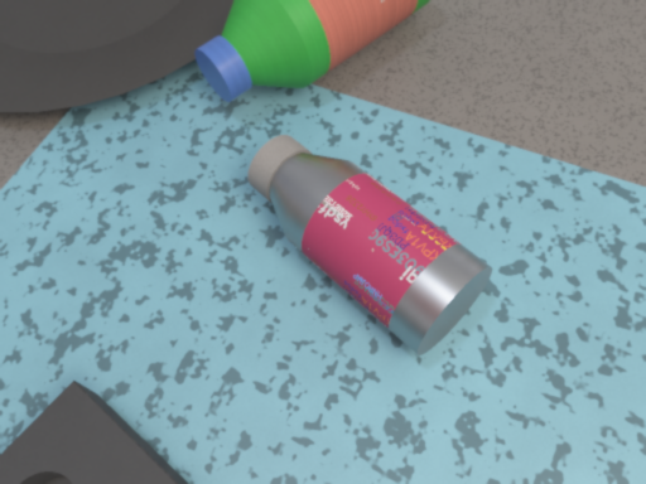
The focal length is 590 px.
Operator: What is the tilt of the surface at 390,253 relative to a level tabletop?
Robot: Approx. 17°
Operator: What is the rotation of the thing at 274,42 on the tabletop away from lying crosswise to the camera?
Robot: Approx. 40°
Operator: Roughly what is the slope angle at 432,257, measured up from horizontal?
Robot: Approx. 6°
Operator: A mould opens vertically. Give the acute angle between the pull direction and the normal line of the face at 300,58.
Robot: Approx. 80°
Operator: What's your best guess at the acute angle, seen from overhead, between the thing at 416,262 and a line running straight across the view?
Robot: Approx. 46°
